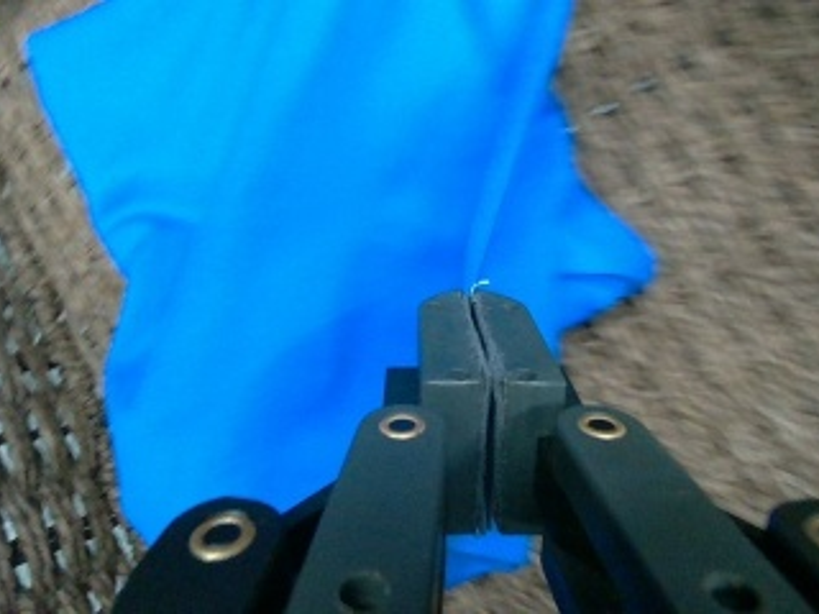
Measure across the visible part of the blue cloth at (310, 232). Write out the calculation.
Real size ≈ 13.7 cm
Edges: (124, 272), (577, 177)
Apparent size = √((577 - 124)² + (272 - 177)²) = 463 px
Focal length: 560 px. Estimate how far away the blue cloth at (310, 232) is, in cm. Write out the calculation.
Depth = focal length × real size / apparent size = 560 × 13.7 / 463 = 16.6 cm
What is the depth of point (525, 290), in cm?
14.5
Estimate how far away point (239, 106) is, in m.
0.163
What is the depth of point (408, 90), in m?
0.154
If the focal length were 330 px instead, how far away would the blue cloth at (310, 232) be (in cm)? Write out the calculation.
Depth = focal length × real size / apparent size = 330 × 13.7 / 463 = 9.8 cm
